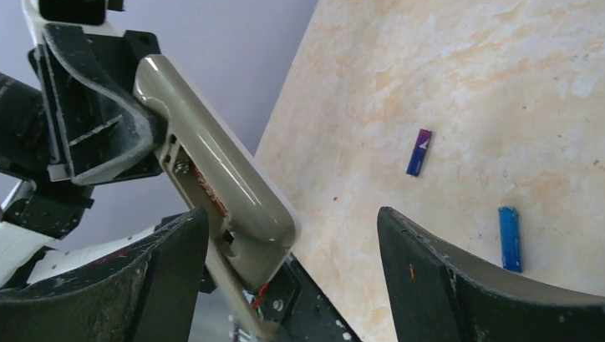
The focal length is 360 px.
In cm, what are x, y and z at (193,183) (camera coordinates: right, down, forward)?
(-5.4, 0.6, 17.8)

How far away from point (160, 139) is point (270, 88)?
0.598 metres

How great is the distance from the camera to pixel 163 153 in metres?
0.182

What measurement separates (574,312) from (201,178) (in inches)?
6.05

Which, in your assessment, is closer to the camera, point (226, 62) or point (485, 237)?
point (485, 237)

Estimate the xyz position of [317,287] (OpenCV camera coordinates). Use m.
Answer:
(0.017, 0.130, 0.406)

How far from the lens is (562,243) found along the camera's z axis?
20.8cm

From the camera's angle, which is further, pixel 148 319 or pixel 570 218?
pixel 570 218

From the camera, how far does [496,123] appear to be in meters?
0.271

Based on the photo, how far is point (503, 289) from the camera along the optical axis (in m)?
0.071

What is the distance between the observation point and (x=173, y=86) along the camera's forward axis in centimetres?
17.6

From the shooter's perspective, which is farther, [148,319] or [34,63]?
[34,63]

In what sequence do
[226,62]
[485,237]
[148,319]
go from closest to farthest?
[148,319] → [485,237] → [226,62]

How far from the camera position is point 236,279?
16.1 centimetres

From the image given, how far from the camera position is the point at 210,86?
2.342 ft

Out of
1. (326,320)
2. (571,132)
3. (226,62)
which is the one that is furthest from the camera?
(226,62)

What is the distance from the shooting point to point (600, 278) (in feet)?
0.617

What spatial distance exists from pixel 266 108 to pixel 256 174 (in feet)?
2.059

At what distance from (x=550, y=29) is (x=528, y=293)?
26.5 centimetres

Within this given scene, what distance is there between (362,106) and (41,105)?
0.321m

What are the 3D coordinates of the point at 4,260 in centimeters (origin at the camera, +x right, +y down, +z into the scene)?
(-33.0, 10.0, 39.7)

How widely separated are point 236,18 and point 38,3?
506mm

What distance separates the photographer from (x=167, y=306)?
0.101m
